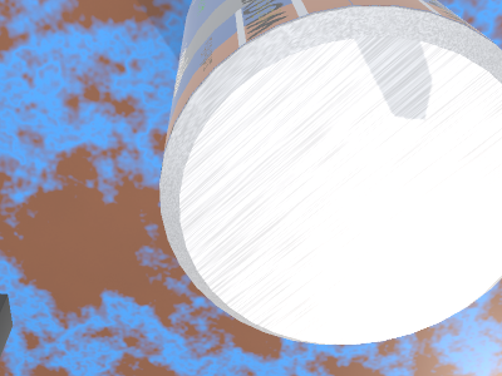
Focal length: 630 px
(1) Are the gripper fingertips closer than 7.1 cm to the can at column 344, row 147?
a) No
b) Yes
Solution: b)
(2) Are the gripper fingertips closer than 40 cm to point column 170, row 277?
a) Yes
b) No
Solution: a)
